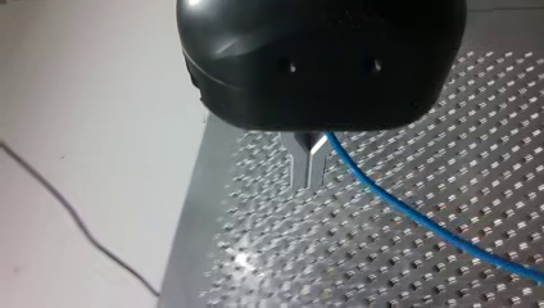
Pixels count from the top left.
What is the depth value of pixel (244, 256)? Roughly is fine. Tell me briefly. The range from the camera to pixel (244, 256) is 41 cm.
Work out how far pixel (497, 126) is from the camera's viewpoint. Roughly is fine. Tell me briefly. Along the camera's viewing axis, pixel (497, 126) is 41 cm out.
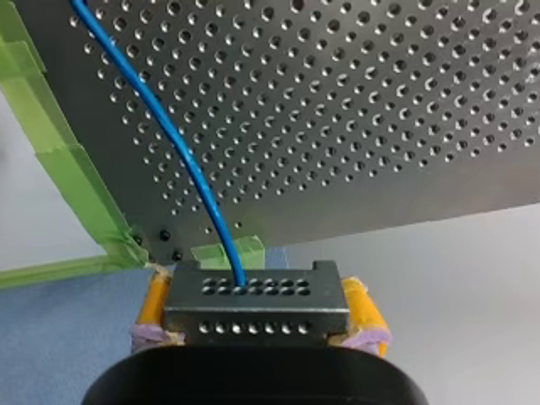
What is the depth value of pixel (336, 122)? Roughly is fine. Tell me briefly. The range from the camera to pixel (336, 122) is 40 cm.
Work out how far the blue sheet @ (17, 336) is from the camera's viewpoint. Roughly is fine. Tell me briefly. Along the camera's viewing axis, the blue sheet @ (17, 336) is 64 cm out.
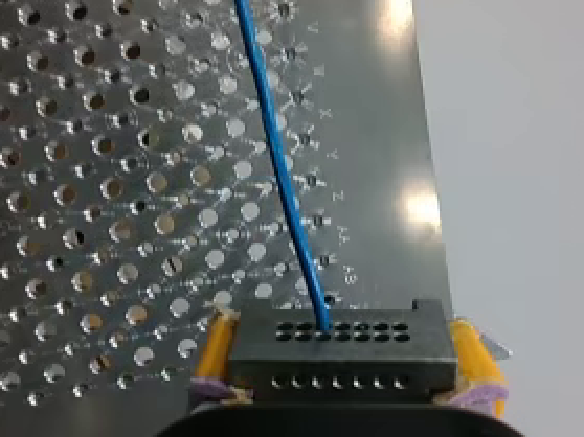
What is the depth value of pixel (93, 375)? Roughly is fine. Tell me briefly. The range from the camera to pixel (93, 375) is 30 cm.
Work out how far pixel (315, 113) is from the camera's viewpoint. Roughly is fine. Tell me briefly. Along the camera's viewing axis, pixel (315, 113) is 30 cm out.
